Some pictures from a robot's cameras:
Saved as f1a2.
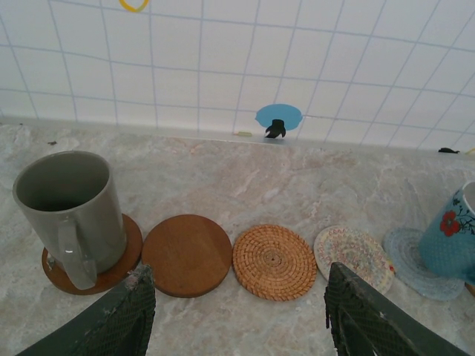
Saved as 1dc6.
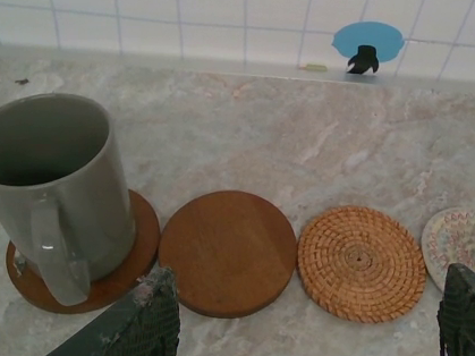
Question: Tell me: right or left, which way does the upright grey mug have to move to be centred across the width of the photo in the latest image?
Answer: right

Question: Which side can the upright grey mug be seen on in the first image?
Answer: left

